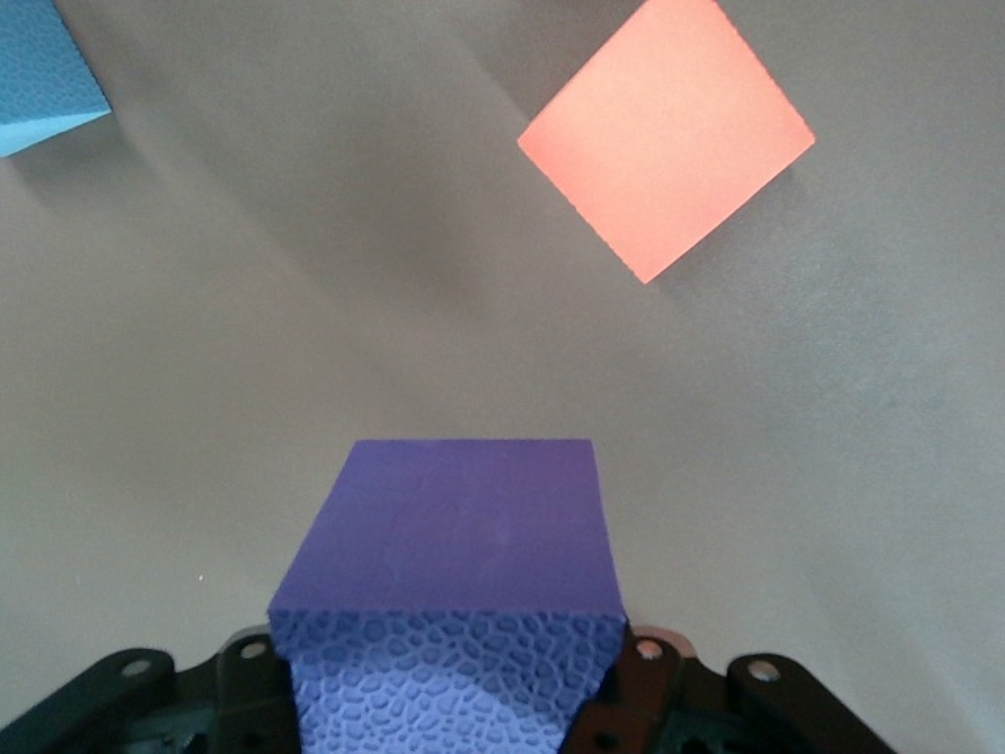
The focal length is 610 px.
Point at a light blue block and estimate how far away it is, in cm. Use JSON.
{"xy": [51, 93], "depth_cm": 22.3}
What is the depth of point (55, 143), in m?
0.258
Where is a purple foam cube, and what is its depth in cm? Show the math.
Position in the image: (448, 613)
Edges: (275, 596), (619, 596)
Span in pixels = 619 - 275 = 344 px
Real span: about 5.8 cm
Distance = focal length * real span / span in pixels = 610 * 5.8 / 344 = 10.3 cm
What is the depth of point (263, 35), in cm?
22.7
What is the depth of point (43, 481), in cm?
36.1
